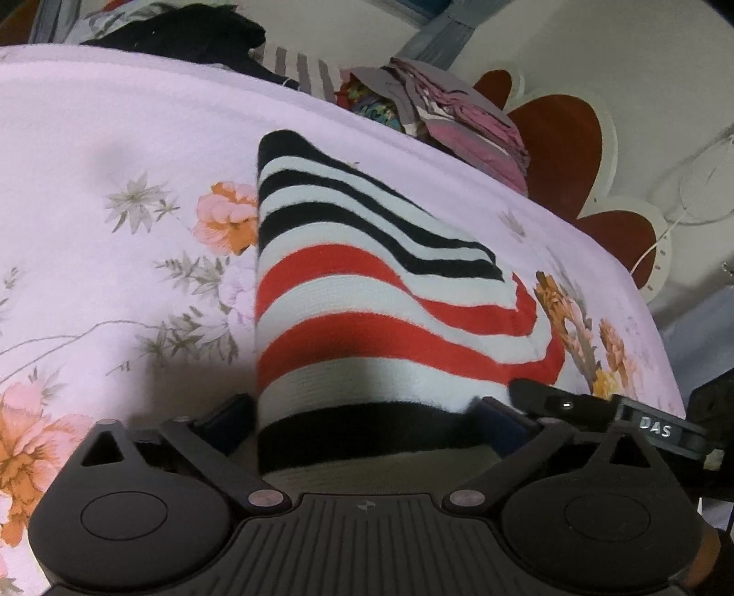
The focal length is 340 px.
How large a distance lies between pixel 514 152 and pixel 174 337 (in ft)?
3.555

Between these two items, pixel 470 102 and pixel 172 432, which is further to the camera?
pixel 470 102

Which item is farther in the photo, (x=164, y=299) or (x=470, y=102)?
(x=470, y=102)

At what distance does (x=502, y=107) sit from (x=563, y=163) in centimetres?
49.0

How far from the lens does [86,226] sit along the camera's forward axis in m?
0.134

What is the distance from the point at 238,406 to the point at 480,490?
0.313 feet

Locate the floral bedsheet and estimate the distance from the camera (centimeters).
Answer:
(115,151), 15.3 centimeters

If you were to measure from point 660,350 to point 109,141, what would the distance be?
0.984 m

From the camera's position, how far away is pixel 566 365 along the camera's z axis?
31.6 centimetres

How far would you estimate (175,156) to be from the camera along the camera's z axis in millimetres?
178

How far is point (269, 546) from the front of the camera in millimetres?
46

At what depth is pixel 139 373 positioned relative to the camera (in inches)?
5.10

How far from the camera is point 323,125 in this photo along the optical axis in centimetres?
28.8

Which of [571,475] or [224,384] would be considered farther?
[224,384]

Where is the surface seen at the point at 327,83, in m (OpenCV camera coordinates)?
(-0.164, -0.925, 1.109)

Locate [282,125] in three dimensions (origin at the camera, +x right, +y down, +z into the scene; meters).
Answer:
(-0.075, -0.167, 0.256)

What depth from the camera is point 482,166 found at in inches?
32.58

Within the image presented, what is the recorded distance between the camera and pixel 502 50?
4.219 feet
